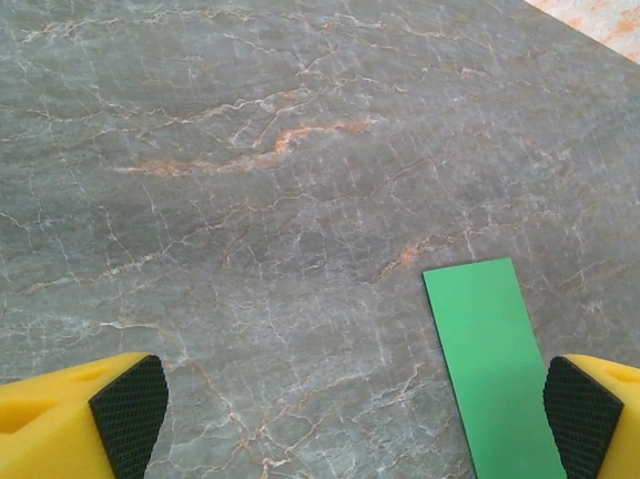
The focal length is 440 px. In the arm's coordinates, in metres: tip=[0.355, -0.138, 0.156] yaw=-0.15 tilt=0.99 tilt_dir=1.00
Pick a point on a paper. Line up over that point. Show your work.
Paper: at (488, 357)
Going straight down, the gripper lands at: (198, 392)
Error right in the picture ≈ 0.196 m
Error up in the picture ≈ 0.024 m
Picture right, in the arm's axes = (cos(yaw), sin(yaw)) = (cos(-0.15), sin(-0.15)) = (0.989, -0.149)
Picture up, in the arm's axes = (-sin(yaw), cos(yaw)) = (0.149, 0.989)
Move = error right · picture right + error up · picture up = 0.196 · (0.989, -0.149) + 0.024 · (0.149, 0.989) = (0.197, -0.005) m
Goal = tip + move = (0.355, -0.138) + (0.197, -0.005) = (0.552, -0.143) m
Distance to move = √(0.197² + (-0.005)²) = 0.197 m
Lined up to begin with (within 0.02 m)? 0.197 ≥ 0.02, so no
